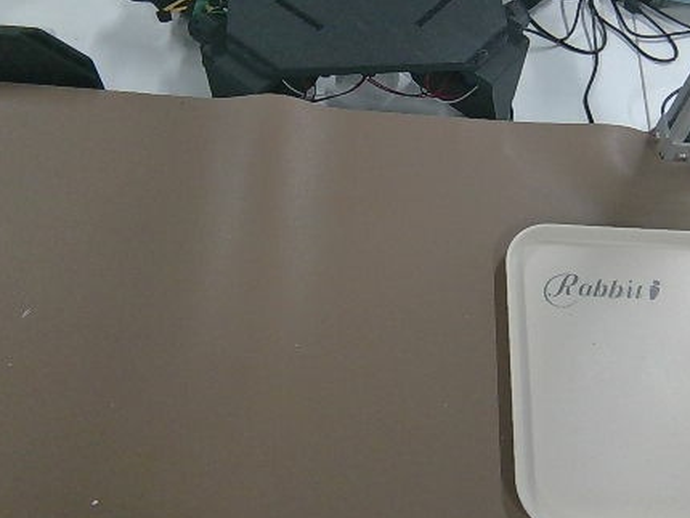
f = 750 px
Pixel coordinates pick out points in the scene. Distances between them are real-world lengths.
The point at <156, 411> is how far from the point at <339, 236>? That's roughly 0.176 m.
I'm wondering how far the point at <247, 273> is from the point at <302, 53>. I get 0.196 m.
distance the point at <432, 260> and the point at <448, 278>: approx 0.018 m
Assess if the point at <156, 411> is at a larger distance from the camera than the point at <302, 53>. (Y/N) N
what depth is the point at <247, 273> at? It's about 0.550 m away.
